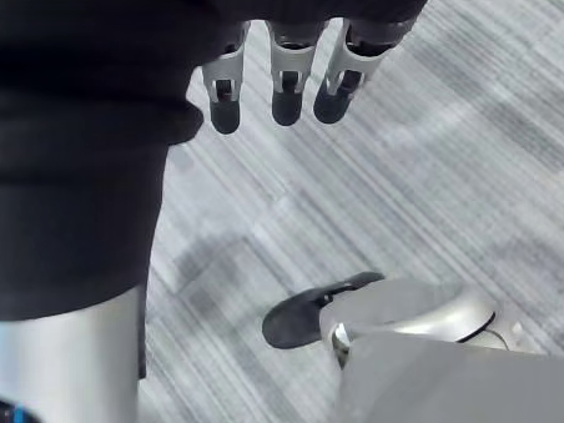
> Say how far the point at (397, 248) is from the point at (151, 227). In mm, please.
Roughly 511 millimeters.
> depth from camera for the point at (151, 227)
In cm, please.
Roughly 6.5 centimeters.
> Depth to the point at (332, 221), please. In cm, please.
Roughly 55.8 centimeters.
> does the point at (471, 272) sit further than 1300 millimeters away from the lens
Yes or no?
No.
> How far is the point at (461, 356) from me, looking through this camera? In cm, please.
Roughly 19.4 centimeters.
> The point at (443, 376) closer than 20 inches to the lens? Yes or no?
Yes.
